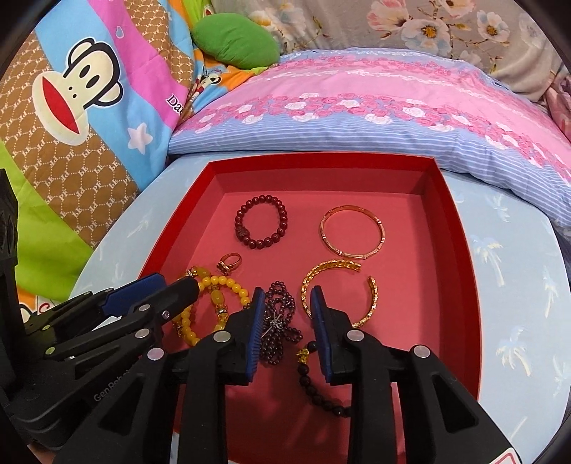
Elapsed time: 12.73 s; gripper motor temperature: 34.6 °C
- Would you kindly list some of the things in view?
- Beaded bracelets, gold bangles, a ring, a red tray, patterned fabric and a black gripper.
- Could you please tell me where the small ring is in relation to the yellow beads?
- The small ring is next to the yellow beads, inside the red tray.
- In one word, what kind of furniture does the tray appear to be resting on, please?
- Bed
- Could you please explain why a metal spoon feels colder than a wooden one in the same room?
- Metal conducts heat away from your hand faster than wood does.
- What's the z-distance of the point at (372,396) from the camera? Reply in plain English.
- Somewhere near 4.8 cm.
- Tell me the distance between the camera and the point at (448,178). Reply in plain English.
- About 20.6 cm.
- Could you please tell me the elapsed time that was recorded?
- 12.73 s
